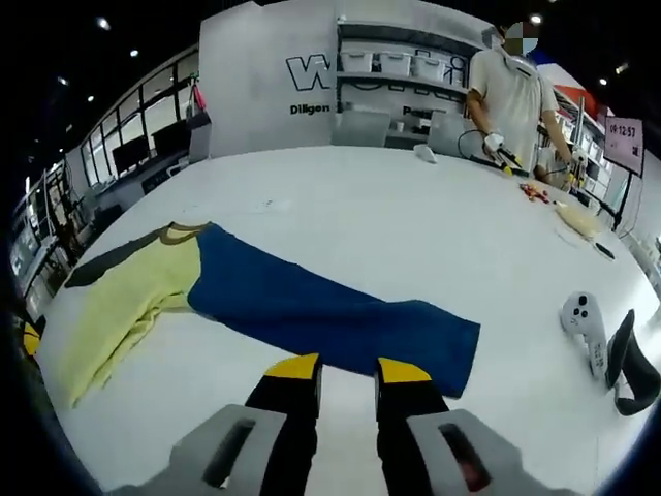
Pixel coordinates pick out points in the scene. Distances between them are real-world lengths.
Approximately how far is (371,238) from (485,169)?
0.78 meters

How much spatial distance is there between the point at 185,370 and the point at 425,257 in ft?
1.05

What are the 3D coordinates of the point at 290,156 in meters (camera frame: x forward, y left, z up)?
(0.740, 0.198, 0.385)

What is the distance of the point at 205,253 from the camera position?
0.937ft

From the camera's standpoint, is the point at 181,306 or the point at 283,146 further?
the point at 283,146

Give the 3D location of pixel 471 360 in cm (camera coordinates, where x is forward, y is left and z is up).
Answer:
(16.6, -12.2, -9.6)

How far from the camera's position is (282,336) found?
19.4 cm

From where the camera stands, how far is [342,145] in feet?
5.46

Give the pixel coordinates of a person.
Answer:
(510, 98)

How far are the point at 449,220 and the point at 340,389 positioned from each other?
33.9cm

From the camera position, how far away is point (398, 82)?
1.59 metres

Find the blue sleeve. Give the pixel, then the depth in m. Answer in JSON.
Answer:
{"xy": [331, 311], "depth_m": 0.211}

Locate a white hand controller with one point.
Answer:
(586, 322)

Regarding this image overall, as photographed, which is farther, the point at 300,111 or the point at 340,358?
the point at 300,111

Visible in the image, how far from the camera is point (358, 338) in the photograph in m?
0.19

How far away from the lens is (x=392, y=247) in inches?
11.89

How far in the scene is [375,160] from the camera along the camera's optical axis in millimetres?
667

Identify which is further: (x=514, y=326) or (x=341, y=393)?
(x=514, y=326)

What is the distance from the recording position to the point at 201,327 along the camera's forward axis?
19.6 centimetres

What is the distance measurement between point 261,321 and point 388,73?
2020 millimetres
